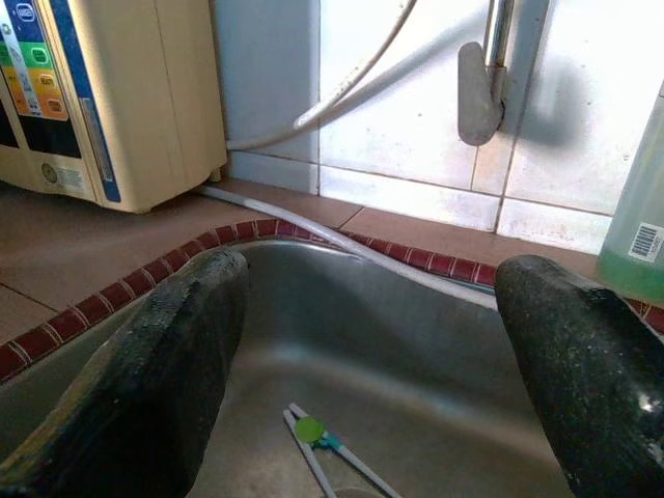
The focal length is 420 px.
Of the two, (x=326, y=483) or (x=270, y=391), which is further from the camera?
(x=270, y=391)

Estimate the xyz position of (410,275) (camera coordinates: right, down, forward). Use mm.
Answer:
(64, 26, 334)

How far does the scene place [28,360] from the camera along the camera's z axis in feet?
0.809

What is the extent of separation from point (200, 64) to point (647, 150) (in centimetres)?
38.5

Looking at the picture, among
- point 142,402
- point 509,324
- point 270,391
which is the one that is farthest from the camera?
point 270,391

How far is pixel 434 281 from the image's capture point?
1.074 ft

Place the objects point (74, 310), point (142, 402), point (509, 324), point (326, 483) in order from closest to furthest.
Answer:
point (142, 402) < point (509, 324) < point (74, 310) < point (326, 483)

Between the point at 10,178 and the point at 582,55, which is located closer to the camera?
the point at 582,55

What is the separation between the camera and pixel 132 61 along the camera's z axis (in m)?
0.327

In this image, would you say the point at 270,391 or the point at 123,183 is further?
the point at 270,391

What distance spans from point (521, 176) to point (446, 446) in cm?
24.2

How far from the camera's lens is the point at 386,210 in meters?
0.430

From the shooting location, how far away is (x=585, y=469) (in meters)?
0.065

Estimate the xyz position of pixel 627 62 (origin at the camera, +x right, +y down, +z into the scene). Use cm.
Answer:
(21.7, -13.3, 30.0)

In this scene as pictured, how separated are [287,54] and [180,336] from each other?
40.3cm

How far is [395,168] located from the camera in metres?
0.409

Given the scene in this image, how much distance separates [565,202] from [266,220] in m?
0.270

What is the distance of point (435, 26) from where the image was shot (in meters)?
0.340

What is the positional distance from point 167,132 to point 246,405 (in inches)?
10.39

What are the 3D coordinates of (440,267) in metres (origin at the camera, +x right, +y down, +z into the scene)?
(0.090, 0.019, 0.339)

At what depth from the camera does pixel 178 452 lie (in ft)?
0.208

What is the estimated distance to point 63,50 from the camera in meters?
0.309

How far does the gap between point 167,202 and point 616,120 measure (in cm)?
41.0
